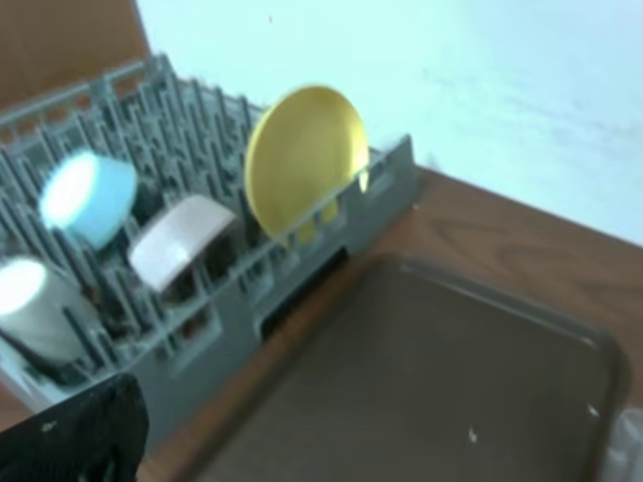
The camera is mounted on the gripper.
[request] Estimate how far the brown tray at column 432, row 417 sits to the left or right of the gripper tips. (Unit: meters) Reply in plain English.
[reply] The side offset from the fingertips to the brown tray at column 432, row 417 works out to 0.027 m right.
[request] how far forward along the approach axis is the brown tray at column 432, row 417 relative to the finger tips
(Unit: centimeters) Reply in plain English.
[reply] The forward offset of the brown tray at column 432, row 417 from the gripper's fingertips along the gripper's axis is 29.6 cm.
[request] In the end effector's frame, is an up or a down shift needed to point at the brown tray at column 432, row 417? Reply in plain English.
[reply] For pointing at the brown tray at column 432, row 417, the required vertical shift in the gripper frame is down.
